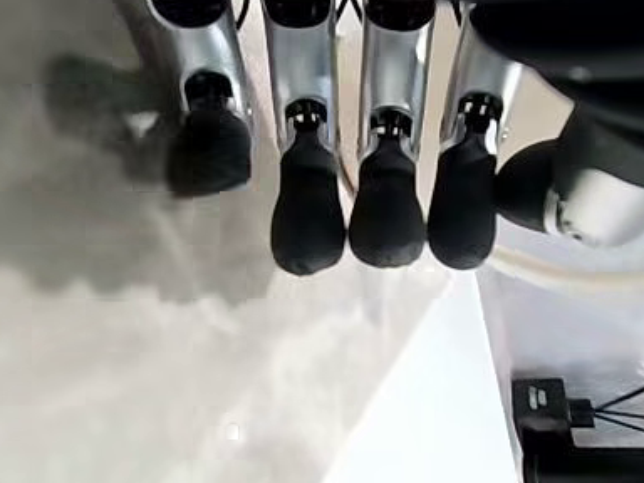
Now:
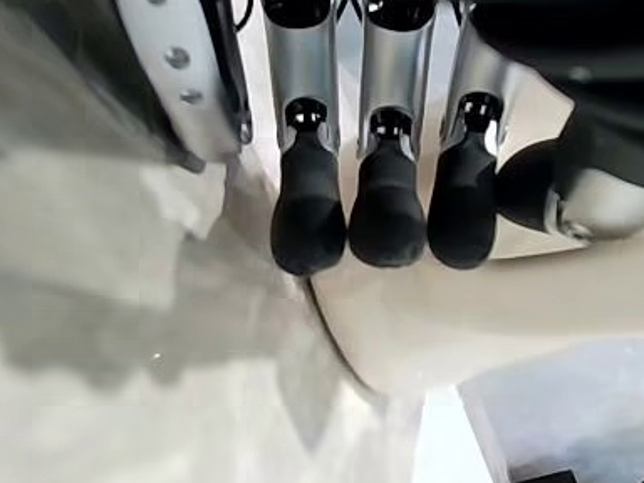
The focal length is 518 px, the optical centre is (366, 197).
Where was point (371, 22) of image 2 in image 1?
on the gripper
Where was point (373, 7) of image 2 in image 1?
on the gripper
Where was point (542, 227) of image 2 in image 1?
on the gripper
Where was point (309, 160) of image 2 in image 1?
on the gripper
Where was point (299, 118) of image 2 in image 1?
on the gripper
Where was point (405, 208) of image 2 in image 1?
on the gripper
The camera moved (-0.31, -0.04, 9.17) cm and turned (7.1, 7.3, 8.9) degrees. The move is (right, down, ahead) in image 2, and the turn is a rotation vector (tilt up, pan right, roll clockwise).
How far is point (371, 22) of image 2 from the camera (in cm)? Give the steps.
Match in image 1: it moves with the camera, so can't triangulate
Depth by eye ≈ 12.4 cm
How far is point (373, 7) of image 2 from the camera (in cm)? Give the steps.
Match in image 1: it moves with the camera, so can't triangulate
Depth by eye ≈ 11.9 cm
